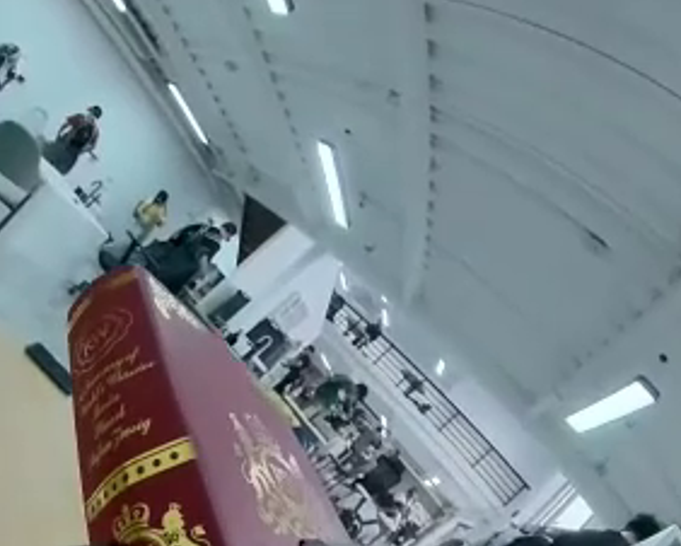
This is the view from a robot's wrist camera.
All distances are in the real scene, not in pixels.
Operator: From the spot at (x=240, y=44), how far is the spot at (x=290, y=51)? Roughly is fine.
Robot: 0.69 m.
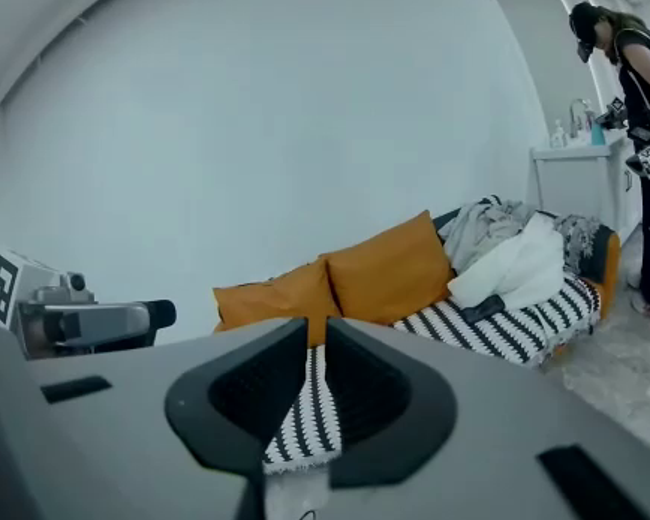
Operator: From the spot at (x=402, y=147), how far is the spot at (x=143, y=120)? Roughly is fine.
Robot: 1.27 m.
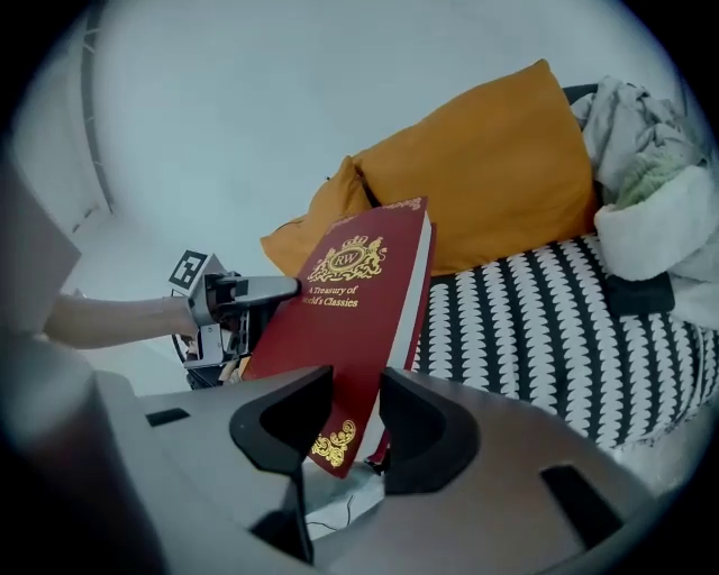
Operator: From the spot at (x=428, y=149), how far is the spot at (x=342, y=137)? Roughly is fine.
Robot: 0.26 m.
